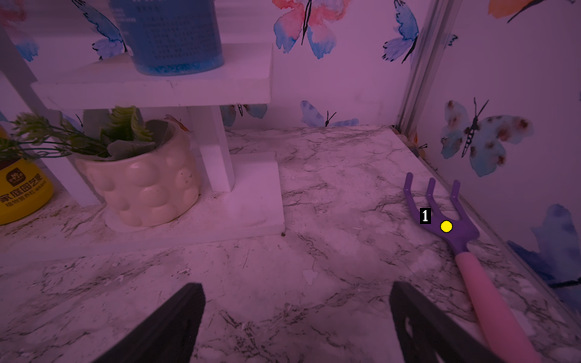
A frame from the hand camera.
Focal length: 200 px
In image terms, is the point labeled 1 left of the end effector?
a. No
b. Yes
a
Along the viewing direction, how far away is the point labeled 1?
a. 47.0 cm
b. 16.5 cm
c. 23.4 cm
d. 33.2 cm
c
